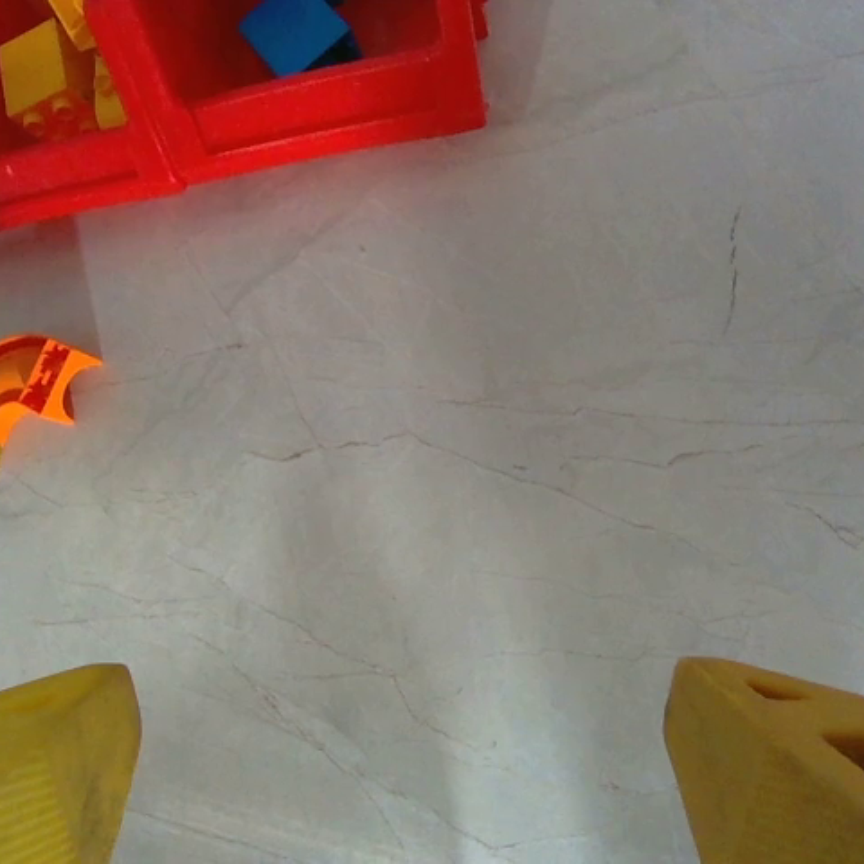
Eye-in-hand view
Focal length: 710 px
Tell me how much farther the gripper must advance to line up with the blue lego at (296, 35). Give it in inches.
Approximately 9.2 in.
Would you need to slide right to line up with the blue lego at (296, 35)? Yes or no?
No.
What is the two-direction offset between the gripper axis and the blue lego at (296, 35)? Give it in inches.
1.5 in left / 3.6 in up.
